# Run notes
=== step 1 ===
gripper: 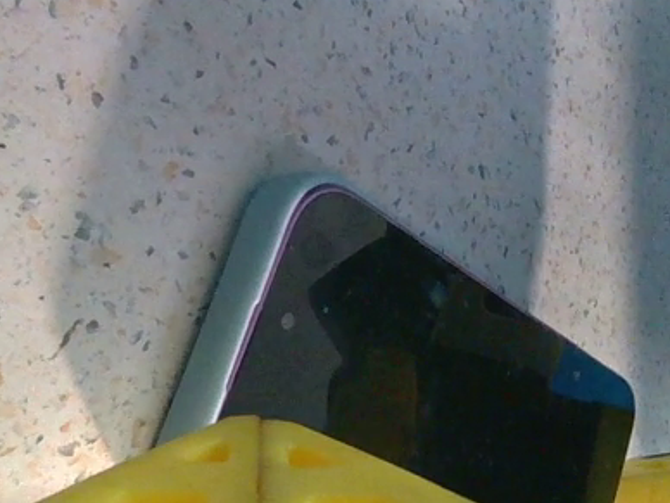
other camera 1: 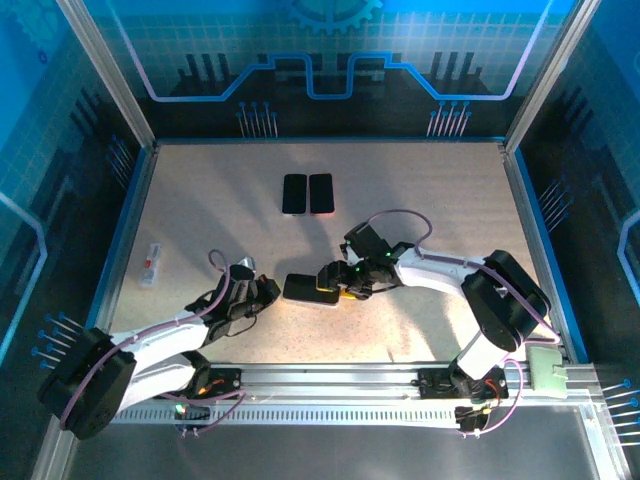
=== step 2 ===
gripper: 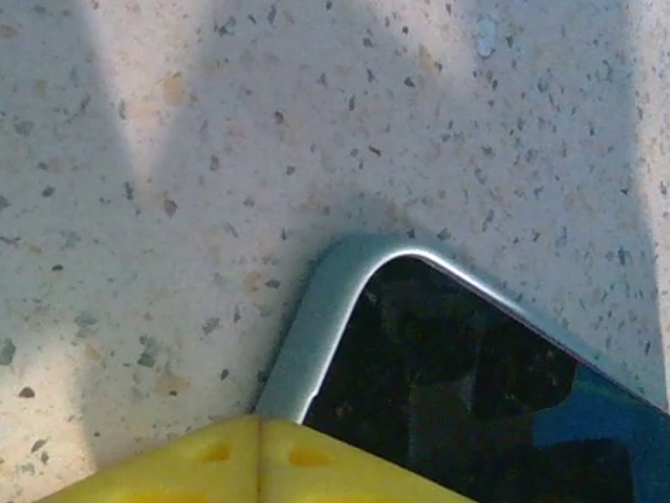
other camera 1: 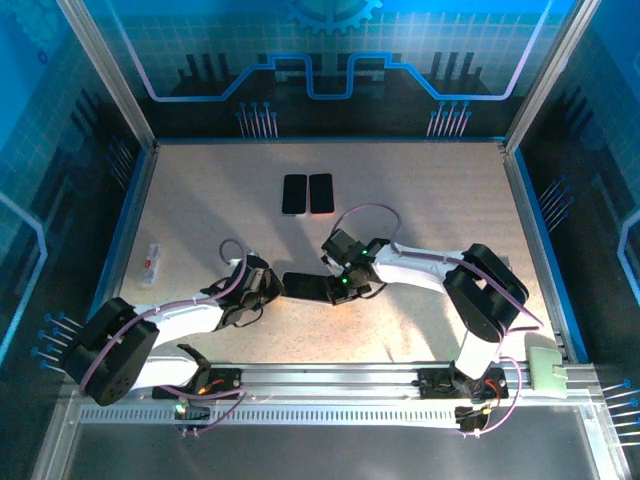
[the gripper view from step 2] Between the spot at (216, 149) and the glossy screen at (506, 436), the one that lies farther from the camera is the glossy screen at (506, 436).
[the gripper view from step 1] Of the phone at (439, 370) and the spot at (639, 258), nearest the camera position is the phone at (439, 370).
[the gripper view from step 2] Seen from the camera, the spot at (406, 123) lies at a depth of 4.9 inches.
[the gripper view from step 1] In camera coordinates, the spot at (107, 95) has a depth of 4.1 inches.
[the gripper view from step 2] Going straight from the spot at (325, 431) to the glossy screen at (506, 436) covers 1.8 inches.
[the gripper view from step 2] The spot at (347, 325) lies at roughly 4.1 inches from the camera.
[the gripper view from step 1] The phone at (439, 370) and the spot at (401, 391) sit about 0.5 inches from each other.
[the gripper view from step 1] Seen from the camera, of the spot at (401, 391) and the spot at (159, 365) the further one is the spot at (401, 391).
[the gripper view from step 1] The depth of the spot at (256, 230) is 4.9 inches.
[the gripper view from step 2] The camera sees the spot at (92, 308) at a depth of 3.5 inches.
